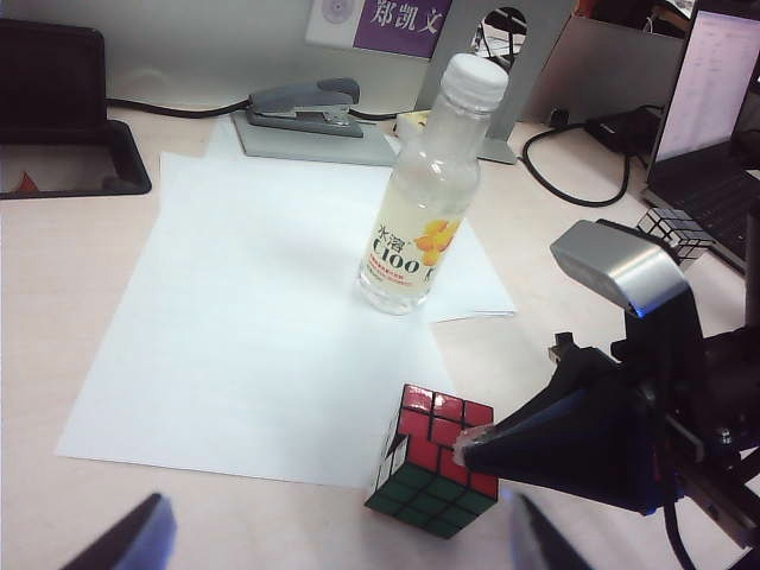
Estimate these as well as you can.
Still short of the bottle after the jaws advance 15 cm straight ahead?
yes

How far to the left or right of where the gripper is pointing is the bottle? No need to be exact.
4 cm to the right

